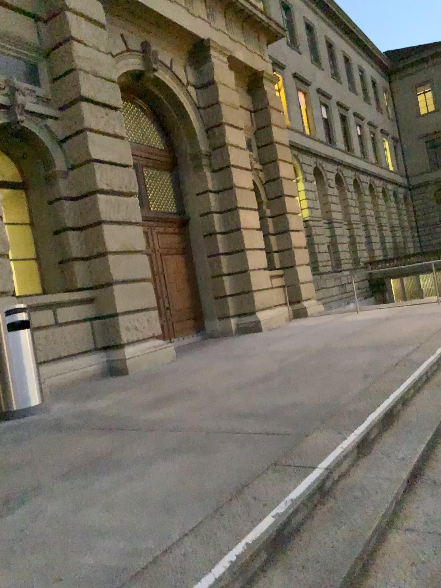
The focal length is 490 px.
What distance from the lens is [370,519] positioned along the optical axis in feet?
7.53

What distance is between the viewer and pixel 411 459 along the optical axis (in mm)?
2941

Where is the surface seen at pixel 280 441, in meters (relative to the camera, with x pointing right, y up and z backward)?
(0.40, -1.00, -3.19)

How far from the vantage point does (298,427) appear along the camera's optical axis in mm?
3410

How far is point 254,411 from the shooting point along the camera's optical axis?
4.04m

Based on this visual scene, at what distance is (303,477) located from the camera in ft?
8.32

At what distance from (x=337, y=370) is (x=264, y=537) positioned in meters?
3.03

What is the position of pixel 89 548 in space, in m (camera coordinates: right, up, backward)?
(-0.57, -1.14, -2.14)

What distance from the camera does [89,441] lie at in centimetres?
394

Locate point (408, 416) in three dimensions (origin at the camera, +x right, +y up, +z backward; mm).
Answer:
(1432, -969, -3697)

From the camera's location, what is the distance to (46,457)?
3.67 m

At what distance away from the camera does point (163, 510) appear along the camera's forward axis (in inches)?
95.0

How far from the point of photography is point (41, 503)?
9.00 ft

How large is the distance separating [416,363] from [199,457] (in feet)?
8.60
